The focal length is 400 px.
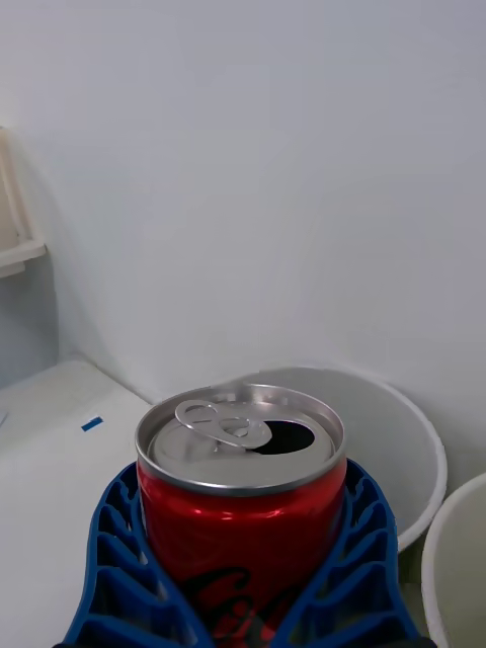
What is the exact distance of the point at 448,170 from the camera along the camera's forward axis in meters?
0.253

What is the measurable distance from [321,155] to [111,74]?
11.58 inches

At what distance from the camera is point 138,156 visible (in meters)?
0.474

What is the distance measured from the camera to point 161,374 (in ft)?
2.159

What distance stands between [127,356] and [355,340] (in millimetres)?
494

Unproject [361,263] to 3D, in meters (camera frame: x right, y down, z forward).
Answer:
(0.097, -0.049, 0.320)

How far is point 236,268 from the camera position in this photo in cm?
42.7

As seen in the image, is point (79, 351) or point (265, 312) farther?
point (79, 351)

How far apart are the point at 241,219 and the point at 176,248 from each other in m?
0.125

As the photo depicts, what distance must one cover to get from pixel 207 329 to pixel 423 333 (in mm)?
279

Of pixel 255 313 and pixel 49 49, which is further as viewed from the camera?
pixel 49 49

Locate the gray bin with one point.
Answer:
(406, 444)

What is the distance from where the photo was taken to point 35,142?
65.2 centimetres

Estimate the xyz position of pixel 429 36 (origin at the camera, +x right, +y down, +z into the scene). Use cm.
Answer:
(11.1, -17.0, 23.2)

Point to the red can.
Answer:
(241, 497)

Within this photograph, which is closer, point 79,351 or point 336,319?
point 336,319

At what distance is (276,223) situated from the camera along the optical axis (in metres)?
0.365

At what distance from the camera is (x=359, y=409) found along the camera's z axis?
1.174 feet

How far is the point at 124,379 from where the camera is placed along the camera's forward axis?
2.577 feet
